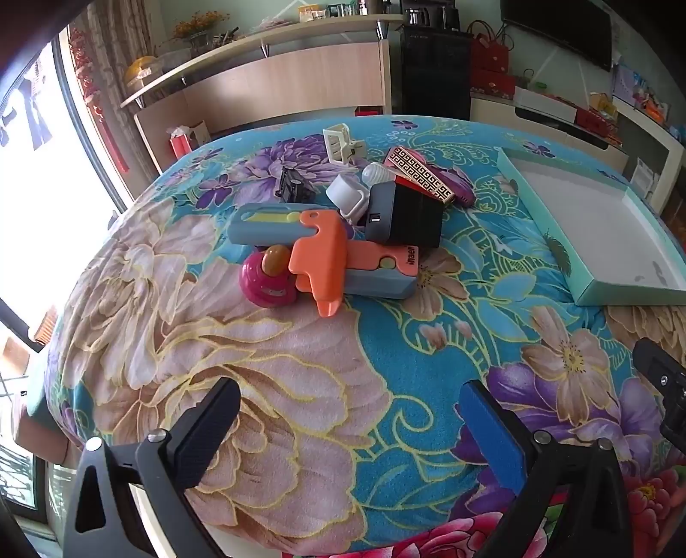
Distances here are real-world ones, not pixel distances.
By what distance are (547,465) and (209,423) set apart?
109 mm

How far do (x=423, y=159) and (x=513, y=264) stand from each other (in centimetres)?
17.2

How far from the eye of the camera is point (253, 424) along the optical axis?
0.13m

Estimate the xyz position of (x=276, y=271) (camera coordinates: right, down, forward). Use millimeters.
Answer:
(-43, -19, 154)

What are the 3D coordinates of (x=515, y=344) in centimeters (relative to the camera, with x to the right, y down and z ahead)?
(10.4, 2.6, 13.9)

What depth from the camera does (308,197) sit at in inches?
9.37

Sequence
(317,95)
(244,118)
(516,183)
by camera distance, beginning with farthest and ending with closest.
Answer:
(244,118) → (317,95) → (516,183)

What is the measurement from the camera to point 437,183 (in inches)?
8.61

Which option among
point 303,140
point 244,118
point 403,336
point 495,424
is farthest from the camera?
point 244,118

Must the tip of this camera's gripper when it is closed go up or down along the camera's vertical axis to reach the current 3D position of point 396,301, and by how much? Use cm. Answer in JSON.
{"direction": "up", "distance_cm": 3.6}

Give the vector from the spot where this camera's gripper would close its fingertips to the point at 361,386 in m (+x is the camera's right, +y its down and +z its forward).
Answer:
(0.008, 0.011, 0.008)

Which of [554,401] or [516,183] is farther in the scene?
[516,183]

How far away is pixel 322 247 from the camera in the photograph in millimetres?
147

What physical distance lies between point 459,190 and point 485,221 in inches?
1.64

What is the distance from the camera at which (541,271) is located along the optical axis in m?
0.17

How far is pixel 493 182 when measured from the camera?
252 millimetres

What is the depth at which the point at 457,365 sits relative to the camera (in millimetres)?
138

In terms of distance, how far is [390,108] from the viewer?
808 mm

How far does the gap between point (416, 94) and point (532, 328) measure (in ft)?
4.21

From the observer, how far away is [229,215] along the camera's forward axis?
0.25m

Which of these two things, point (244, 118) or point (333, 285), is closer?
point (333, 285)

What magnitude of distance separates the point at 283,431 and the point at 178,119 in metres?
1.71

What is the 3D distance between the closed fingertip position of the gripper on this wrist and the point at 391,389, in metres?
0.03

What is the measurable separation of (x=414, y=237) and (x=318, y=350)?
3.81 inches

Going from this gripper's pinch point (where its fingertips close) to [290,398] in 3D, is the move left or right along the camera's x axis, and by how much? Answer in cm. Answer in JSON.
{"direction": "left", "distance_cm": 3.2}

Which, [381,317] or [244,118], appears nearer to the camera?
[381,317]

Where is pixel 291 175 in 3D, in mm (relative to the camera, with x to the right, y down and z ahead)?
(-54, -122, 227)
